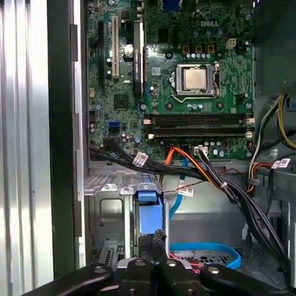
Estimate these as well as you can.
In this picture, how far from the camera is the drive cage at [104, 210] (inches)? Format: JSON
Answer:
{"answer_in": 14.7}
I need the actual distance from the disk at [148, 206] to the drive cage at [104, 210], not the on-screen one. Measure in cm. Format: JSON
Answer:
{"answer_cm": 17.0}
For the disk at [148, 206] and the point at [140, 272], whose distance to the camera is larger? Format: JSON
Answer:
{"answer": "disk at [148, 206]"}
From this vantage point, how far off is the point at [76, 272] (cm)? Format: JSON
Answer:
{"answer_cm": 10.1}
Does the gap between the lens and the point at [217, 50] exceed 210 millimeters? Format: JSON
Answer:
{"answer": true}
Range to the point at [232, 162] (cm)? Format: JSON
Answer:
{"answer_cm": 37.9}
